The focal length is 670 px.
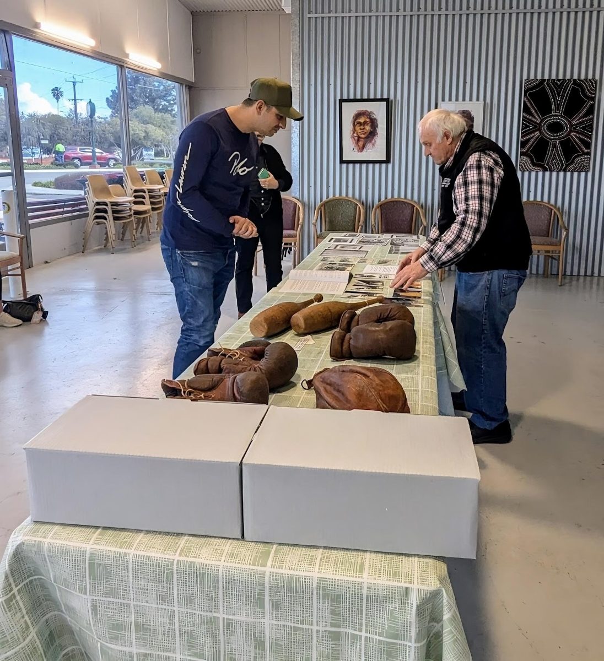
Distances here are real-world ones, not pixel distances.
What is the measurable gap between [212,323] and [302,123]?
553 cm

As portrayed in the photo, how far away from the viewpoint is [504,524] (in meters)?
2.56

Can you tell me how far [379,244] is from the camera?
4605 mm

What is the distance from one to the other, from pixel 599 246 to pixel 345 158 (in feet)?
10.2

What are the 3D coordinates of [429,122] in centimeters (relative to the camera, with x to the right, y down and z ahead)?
(55, -90, 289)

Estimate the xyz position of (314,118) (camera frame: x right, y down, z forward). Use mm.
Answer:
(145, -2480, 7816)

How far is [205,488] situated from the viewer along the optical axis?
1118mm

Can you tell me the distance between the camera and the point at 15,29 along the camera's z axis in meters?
7.76

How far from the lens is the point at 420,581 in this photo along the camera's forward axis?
107cm

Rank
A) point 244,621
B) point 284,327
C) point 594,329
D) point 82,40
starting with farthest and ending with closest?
point 82,40 → point 594,329 → point 284,327 → point 244,621

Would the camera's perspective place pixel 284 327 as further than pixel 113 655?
Yes

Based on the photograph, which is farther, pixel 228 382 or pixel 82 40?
pixel 82 40

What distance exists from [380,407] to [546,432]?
228 cm

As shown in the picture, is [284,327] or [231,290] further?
[231,290]

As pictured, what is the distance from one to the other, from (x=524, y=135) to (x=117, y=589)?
744cm

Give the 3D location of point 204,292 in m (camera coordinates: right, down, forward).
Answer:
(-0.43, -0.17, 2.93)

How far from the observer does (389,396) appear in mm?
1471

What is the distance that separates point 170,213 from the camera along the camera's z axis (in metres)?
2.83

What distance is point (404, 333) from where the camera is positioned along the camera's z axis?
1.97 m

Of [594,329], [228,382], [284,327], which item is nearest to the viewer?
[228,382]

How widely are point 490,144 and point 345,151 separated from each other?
17.2ft

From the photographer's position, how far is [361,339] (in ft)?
6.50

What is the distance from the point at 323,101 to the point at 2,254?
398 cm
